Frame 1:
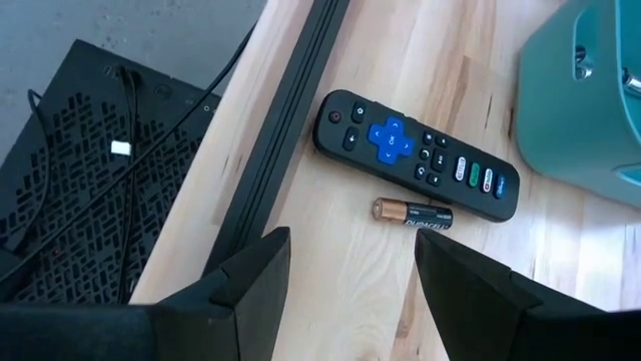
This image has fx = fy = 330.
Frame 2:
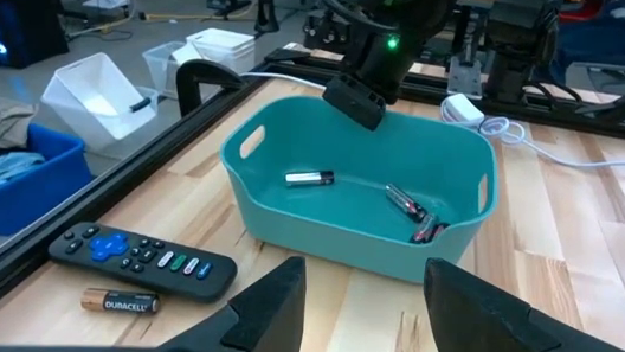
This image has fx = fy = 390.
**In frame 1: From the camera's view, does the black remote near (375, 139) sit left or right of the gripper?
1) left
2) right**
2) right

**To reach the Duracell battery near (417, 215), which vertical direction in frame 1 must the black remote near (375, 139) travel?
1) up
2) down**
2) down

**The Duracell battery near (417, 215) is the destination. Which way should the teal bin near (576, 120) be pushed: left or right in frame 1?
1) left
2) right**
1) left

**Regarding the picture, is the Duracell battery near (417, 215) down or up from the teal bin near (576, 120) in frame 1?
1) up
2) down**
2) down

